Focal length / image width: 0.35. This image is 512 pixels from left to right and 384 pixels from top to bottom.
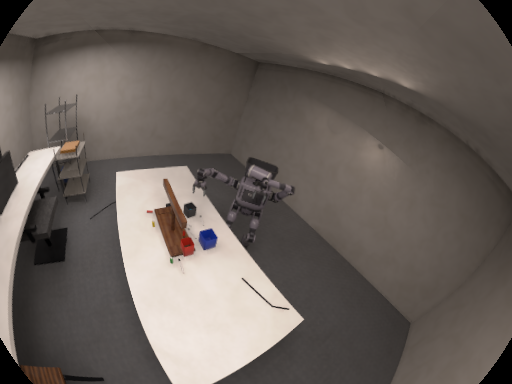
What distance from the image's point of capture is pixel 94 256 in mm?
1455

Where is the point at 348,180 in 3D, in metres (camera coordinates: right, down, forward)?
(1.615, -0.201, 2.809)

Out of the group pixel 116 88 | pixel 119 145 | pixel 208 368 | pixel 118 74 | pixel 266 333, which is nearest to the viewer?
pixel 208 368

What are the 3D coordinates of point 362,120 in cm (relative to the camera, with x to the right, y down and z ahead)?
(178.2, -119.6, 243.4)

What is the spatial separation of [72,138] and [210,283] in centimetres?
417.5

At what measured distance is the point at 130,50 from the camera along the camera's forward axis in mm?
2061

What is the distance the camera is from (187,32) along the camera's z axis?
2.15 m

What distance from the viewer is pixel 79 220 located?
1684 millimetres

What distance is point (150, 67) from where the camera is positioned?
2574 millimetres

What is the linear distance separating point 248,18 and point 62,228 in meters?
3.60

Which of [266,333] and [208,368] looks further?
[266,333]

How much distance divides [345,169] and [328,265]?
1.70m

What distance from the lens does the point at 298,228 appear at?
3340 millimetres

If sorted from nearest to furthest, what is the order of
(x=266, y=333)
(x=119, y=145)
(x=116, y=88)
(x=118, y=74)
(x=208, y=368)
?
(x=208, y=368)
(x=266, y=333)
(x=118, y=74)
(x=116, y=88)
(x=119, y=145)

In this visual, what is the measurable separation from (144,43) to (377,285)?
6493 mm

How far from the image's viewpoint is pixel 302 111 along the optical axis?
3305 millimetres

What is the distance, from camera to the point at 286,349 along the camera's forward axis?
1.39 meters

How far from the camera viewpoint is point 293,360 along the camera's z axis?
128.1 cm

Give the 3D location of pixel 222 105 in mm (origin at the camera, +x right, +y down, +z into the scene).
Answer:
(-879, -2270, 4225)

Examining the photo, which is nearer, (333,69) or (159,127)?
(333,69)

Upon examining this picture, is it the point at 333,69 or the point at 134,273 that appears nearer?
the point at 134,273

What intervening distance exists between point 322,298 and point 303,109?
134.80 inches

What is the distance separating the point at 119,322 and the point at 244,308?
1.36 m
